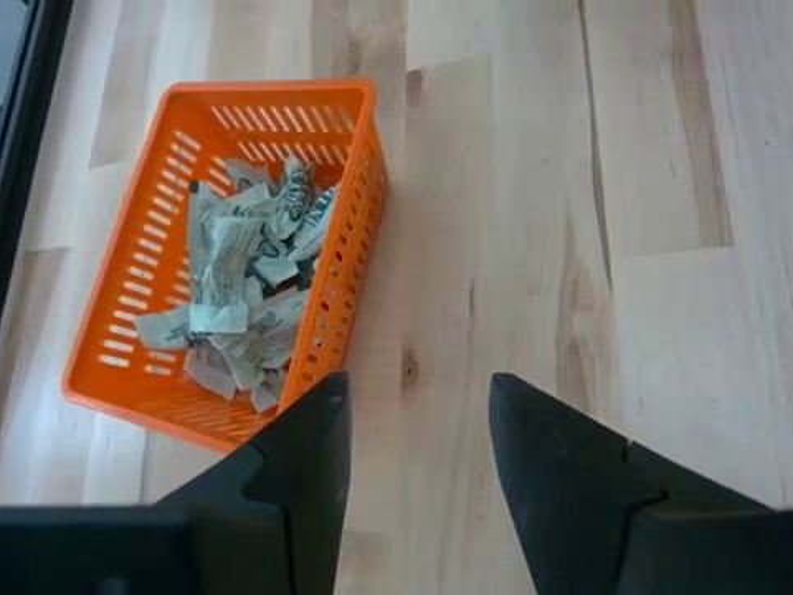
Question: What's the forward offset of the basket located at column 137, row 248 from the fingertips along the tool axis?
(A) 9.4cm (B) 14.4cm (C) 6.1cm (D) 22.1cm
Answer: B

Question: Measure the sideways offset of the basket located at column 137, row 248 from the jaws.
(A) right: 12.0cm (B) left: 12.0cm
Answer: B

